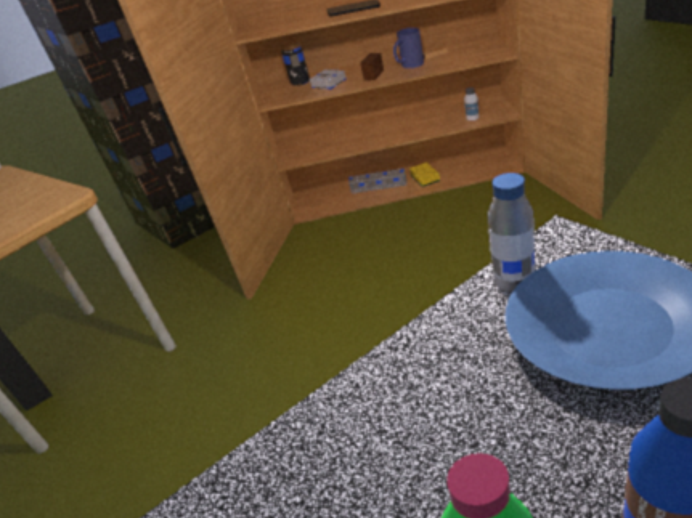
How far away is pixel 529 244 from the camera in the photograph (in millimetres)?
615

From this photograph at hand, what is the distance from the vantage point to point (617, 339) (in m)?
0.545

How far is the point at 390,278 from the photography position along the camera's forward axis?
1798 millimetres

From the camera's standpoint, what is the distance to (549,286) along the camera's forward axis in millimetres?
617

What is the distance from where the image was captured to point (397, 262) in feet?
6.097

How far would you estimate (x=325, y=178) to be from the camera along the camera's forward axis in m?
2.348

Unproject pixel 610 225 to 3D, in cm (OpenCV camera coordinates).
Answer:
(78.3, -10.5, 177.4)

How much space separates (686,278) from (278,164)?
165.6cm

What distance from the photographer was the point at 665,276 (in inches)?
23.03

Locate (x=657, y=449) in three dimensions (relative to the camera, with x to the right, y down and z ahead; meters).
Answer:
(0.165, 0.100, 0.301)

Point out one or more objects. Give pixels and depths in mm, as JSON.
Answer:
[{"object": "plate", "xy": [615, 319], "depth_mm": 566}, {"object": "bottle", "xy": [675, 489], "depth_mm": 295}]

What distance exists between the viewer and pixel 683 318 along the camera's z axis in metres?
0.542
